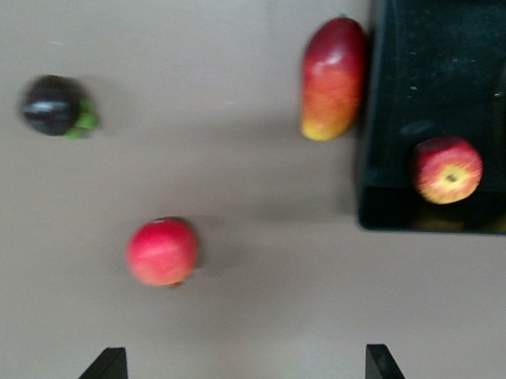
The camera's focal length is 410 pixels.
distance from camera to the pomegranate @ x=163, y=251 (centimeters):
45.7
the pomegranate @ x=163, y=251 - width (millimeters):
84
